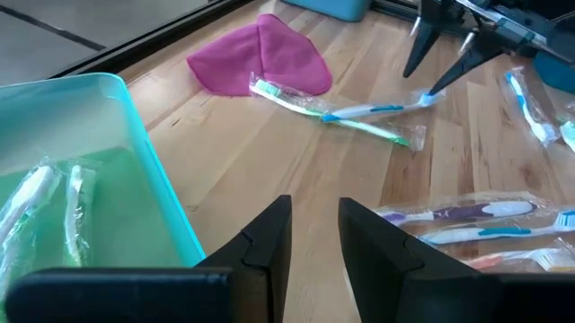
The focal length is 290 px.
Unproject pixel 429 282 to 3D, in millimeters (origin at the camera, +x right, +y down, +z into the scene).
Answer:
(25, 21, 51)

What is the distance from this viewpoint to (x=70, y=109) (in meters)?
0.22

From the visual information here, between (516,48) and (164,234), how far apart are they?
1.041 ft

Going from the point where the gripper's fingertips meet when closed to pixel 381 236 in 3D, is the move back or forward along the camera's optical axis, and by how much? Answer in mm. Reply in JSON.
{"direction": "back", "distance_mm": 36}

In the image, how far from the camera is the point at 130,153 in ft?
0.83

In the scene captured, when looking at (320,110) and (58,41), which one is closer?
(320,110)

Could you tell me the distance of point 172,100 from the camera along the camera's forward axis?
31.4 cm

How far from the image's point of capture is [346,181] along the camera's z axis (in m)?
0.27

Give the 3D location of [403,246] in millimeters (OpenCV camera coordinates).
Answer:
(27, 19, 68)

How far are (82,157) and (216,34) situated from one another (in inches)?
11.07

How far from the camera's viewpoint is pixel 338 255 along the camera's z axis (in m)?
0.22

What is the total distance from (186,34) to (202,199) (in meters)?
0.30

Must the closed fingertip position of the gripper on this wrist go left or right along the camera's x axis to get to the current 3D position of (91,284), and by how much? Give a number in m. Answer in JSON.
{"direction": "left", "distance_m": 0.034}

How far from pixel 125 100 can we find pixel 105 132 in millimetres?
52

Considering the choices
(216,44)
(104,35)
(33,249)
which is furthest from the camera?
(104,35)

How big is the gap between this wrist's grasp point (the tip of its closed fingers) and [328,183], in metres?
0.16

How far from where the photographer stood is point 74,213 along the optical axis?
0.649ft

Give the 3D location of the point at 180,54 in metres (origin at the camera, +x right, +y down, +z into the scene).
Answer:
(-0.144, -0.145, 0.383)

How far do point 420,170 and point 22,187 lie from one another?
32.6 cm

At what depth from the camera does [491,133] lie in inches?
14.48

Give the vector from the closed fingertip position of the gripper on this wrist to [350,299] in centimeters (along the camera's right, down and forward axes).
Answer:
(3.2, 7.3, 8.8)

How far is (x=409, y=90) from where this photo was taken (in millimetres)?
414

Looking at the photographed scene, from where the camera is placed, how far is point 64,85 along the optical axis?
20.7 centimetres

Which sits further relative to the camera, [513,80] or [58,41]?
[58,41]

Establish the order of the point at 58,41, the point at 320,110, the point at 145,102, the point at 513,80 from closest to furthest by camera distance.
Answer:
the point at 145,102
the point at 320,110
the point at 513,80
the point at 58,41

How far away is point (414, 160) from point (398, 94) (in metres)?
0.13

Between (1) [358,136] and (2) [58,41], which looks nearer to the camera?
(1) [358,136]
